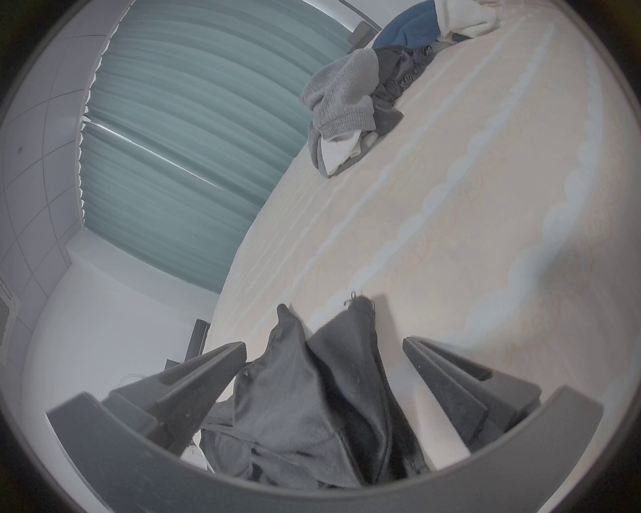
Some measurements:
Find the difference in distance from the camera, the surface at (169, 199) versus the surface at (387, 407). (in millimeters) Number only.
1220
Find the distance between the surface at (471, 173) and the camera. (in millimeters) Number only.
88
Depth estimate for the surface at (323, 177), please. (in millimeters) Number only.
337
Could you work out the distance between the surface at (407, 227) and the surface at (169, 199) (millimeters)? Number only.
1996
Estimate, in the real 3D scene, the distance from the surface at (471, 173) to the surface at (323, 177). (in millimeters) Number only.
287
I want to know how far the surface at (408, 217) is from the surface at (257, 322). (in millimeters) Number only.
299
